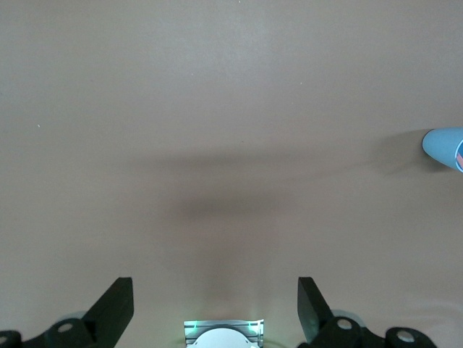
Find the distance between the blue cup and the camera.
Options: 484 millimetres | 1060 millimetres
484 millimetres
